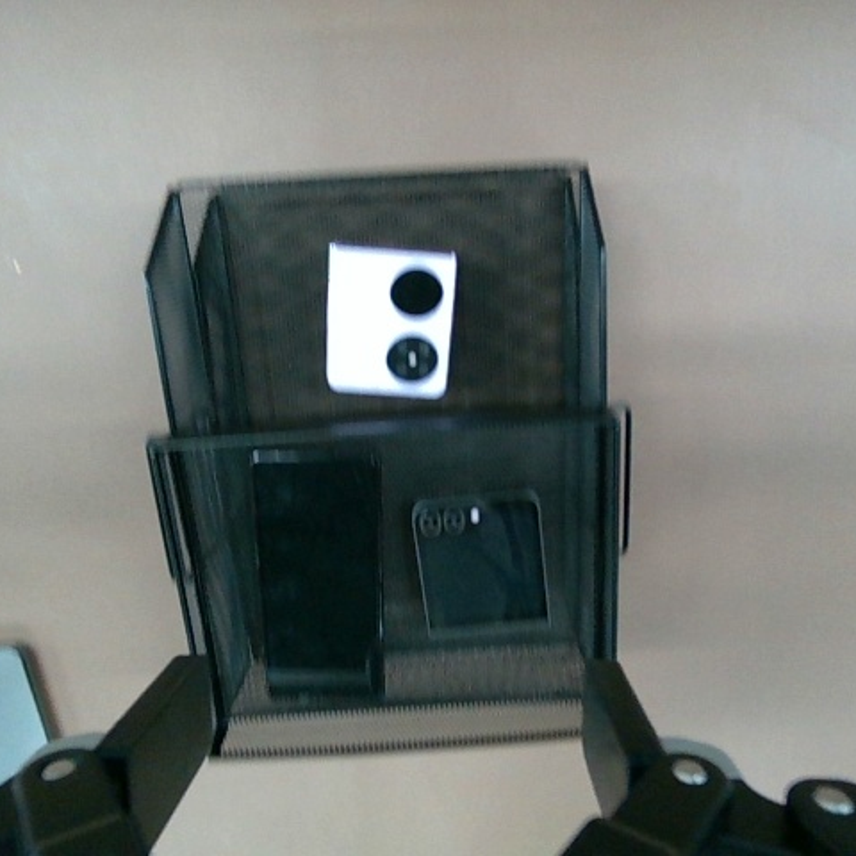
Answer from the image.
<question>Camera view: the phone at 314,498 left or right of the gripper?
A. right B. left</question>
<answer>B.</answer>
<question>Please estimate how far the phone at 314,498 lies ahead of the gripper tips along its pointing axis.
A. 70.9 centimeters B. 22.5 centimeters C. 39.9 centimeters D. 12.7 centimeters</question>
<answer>B.</answer>
